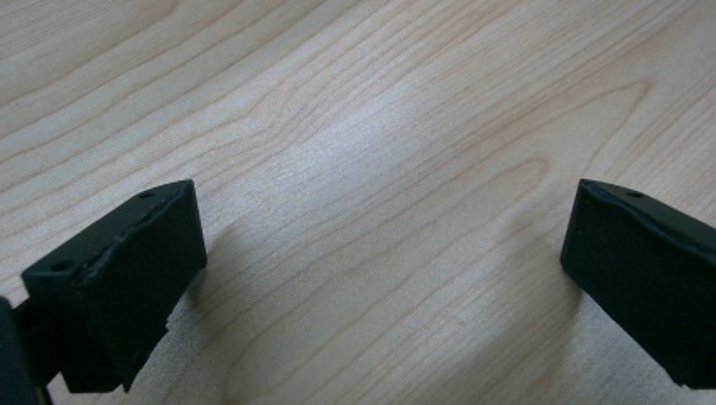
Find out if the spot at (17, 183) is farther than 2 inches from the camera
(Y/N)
Y
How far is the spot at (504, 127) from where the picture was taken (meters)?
0.113 meters
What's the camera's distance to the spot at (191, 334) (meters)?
0.090 meters
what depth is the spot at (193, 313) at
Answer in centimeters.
9.1 centimeters
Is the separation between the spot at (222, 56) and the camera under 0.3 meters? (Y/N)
Y
